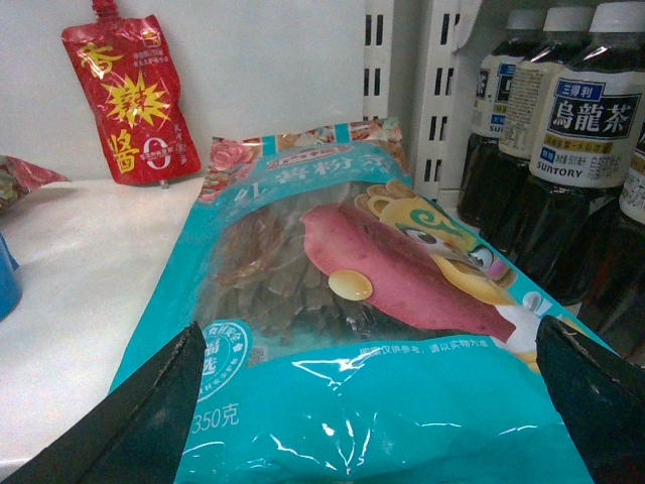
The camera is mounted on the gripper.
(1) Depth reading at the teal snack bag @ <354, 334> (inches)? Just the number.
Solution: 6.3
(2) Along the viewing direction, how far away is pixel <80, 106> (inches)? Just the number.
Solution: 15.8
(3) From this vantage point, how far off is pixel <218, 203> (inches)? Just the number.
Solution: 13.0
